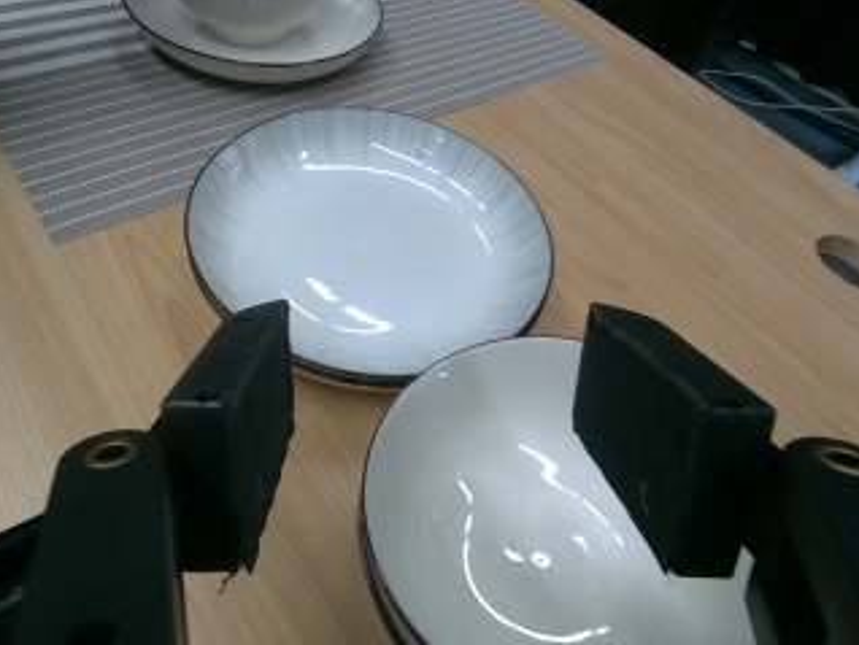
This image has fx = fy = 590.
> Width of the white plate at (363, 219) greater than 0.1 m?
yes
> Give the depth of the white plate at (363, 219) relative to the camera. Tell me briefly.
Depth: 0.325 m.
